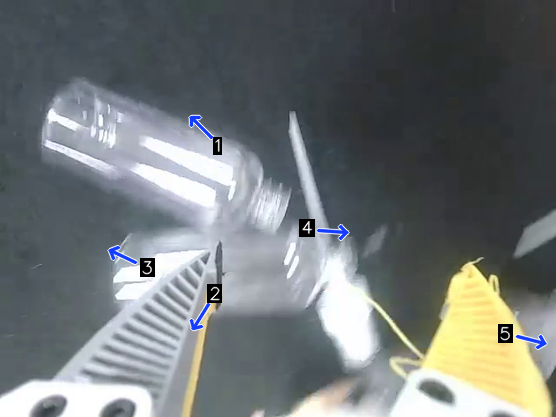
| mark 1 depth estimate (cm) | 21.8 |
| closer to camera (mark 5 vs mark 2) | mark 2 |
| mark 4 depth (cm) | 22.1 |
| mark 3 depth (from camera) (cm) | 23.3 |
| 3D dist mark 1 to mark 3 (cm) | 9.2 |
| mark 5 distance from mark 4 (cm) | 12.7 |
